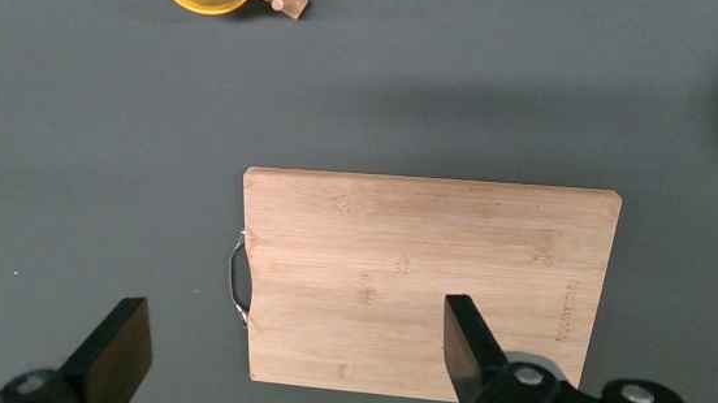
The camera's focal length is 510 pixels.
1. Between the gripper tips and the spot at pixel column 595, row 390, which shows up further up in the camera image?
the gripper tips
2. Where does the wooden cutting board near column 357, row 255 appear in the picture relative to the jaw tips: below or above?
above
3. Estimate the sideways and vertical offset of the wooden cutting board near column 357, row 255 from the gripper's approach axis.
3.5 cm right, 7.4 cm down
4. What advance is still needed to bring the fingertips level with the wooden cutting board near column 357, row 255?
30.0 cm
